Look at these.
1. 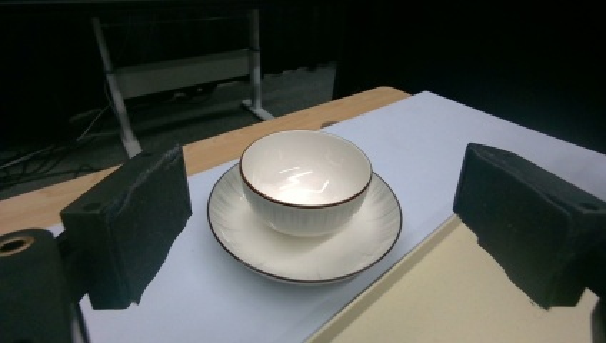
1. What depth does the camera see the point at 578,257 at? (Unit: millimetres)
In camera coordinates, the point at 578,257 has a depth of 62 millimetres.
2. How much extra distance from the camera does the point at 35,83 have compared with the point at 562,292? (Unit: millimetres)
From the camera, the point at 35,83 is more distant than the point at 562,292 by 1195 millimetres.
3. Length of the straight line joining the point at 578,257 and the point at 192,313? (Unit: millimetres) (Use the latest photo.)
The distance from the point at 578,257 to the point at 192,313 is 237 millimetres.
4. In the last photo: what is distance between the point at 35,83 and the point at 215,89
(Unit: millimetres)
The distance of the point at 35,83 from the point at 215,89 is about 1161 millimetres.
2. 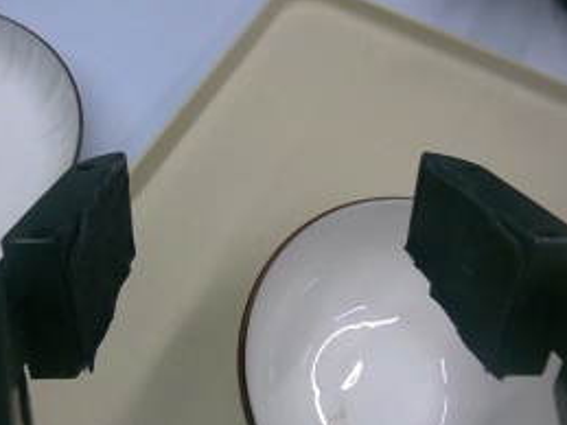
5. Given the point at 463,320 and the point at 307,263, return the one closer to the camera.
Looking at the point at 463,320 and the point at 307,263, what sits nearer the lens is the point at 463,320.
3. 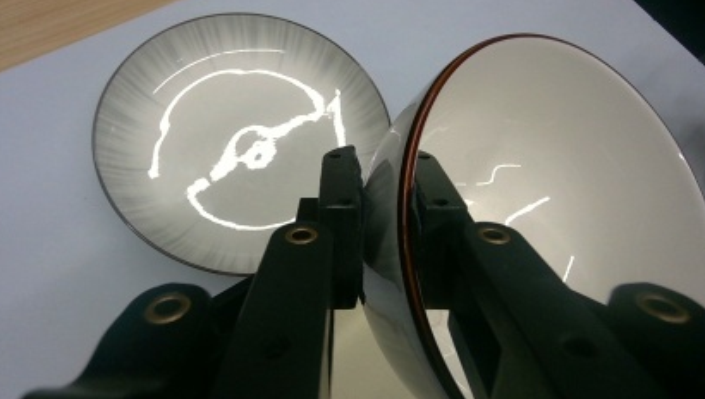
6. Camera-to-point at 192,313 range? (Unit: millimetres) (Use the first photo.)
The picture puts the point at 192,313 at a depth of 232 millimetres.
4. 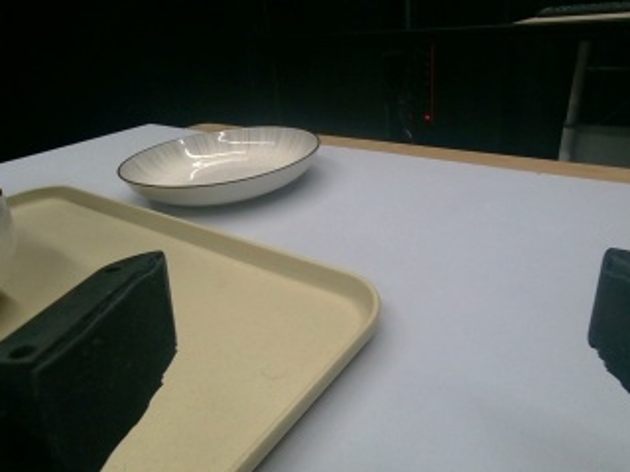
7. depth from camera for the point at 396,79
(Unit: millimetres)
From where the picture was taken, the point at 396,79 is about 1417 millimetres away.
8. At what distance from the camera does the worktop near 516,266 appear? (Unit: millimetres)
From the viewpoint of this photo, the worktop near 516,266 is 238 millimetres away.
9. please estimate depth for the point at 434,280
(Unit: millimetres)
Looking through the camera, the point at 434,280 is about 236 millimetres away.
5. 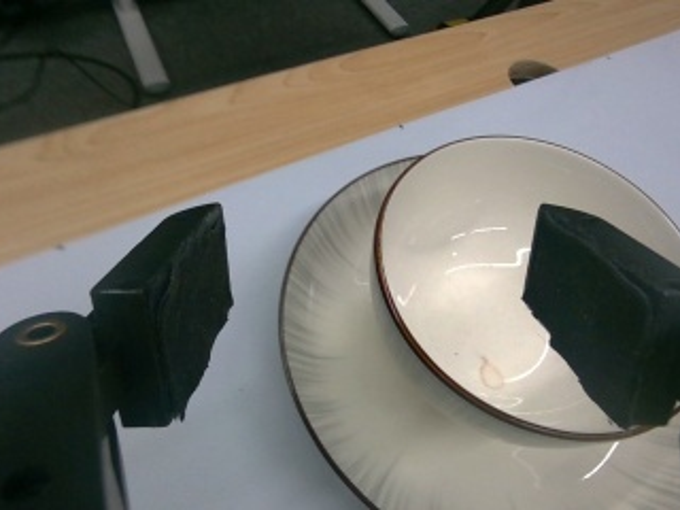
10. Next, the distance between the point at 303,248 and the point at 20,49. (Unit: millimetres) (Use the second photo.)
The point at 20,49 lies at a distance from the point at 303,248 of about 186 millimetres.
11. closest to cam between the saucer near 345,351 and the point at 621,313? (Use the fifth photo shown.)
For the saucer near 345,351 versus the point at 621,313, closer to the camera is the point at 621,313.
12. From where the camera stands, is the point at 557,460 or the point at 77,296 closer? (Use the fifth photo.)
From the camera's viewpoint, the closer of the point at 557,460 and the point at 77,296 is the point at 557,460.
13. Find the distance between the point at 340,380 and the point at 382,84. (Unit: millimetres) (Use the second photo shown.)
Going straight from the point at 340,380 to the point at 382,84 covers 176 millimetres.
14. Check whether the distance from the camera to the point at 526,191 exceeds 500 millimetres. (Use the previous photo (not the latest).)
no
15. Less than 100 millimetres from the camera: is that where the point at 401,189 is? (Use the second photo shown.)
no
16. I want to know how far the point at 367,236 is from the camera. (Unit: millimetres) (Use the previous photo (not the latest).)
The camera depth at the point at 367,236 is 289 millimetres.
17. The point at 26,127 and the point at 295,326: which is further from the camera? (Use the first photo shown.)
As for the point at 26,127 and the point at 295,326, the farther away is the point at 26,127.
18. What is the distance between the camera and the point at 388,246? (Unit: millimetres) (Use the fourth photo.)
Looking through the camera, the point at 388,246 is about 273 millimetres away.
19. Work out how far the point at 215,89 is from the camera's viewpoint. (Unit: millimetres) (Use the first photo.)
Along the camera's viewing axis, the point at 215,89 is 2304 millimetres out.
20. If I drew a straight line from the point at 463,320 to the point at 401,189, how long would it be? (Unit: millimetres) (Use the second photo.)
The point at 463,320 and the point at 401,189 are 168 millimetres apart.
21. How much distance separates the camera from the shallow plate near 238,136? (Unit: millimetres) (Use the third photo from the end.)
The picture puts the shallow plate near 238,136 at a depth of 259 millimetres.
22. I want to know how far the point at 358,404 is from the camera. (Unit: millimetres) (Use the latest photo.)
The z-distance from the camera to the point at 358,404 is 186 millimetres.
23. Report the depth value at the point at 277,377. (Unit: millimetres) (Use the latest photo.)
Relative to the camera, the point at 277,377 sits at a depth of 200 millimetres.
